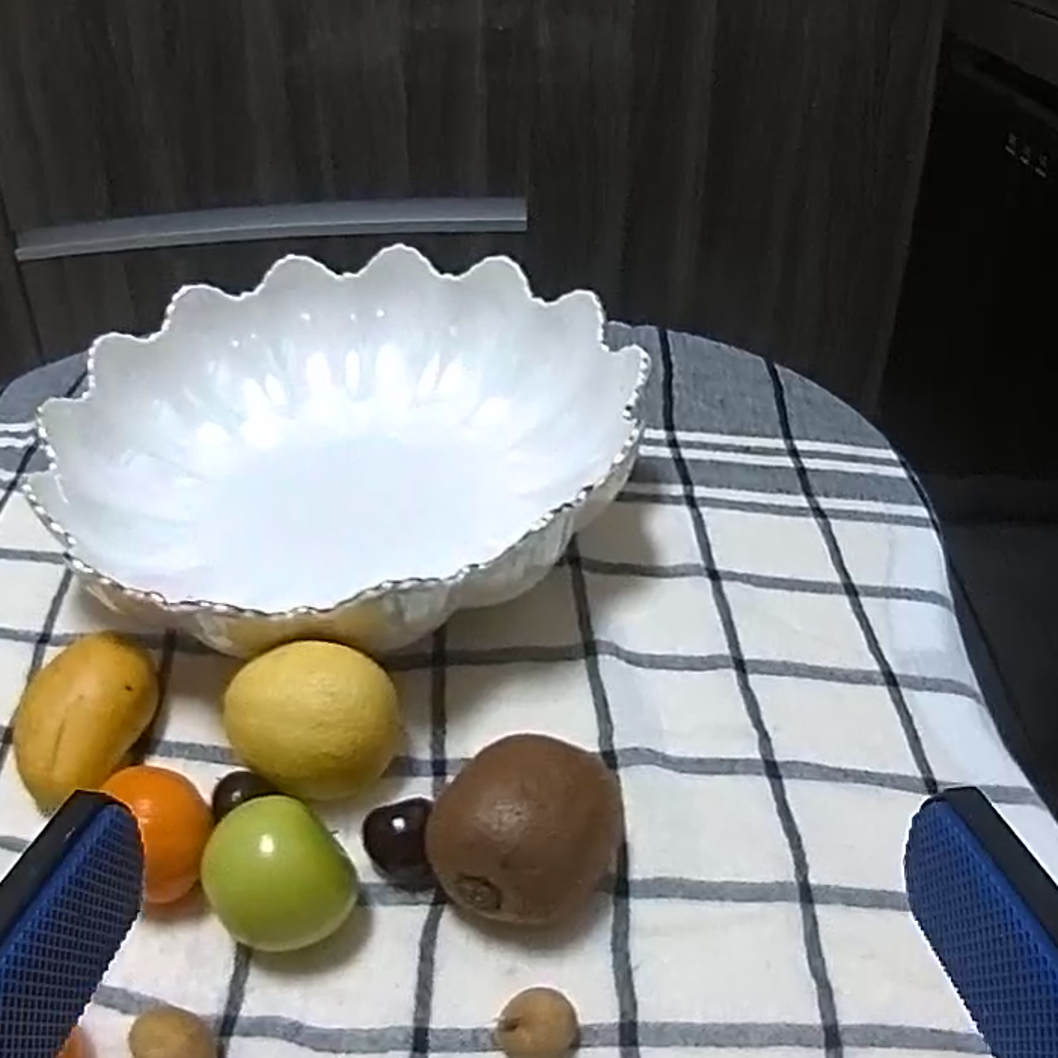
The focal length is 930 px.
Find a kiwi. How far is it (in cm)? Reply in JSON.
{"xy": [523, 829], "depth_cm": 25.6}
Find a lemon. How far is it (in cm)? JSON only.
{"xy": [312, 716], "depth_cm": 29.0}
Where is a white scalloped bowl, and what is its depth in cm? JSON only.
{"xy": [344, 452], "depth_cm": 46.9}
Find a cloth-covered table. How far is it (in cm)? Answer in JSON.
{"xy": [781, 633], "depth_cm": 37.6}
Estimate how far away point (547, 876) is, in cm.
25.4
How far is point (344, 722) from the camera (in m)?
0.292
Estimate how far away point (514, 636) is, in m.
0.379
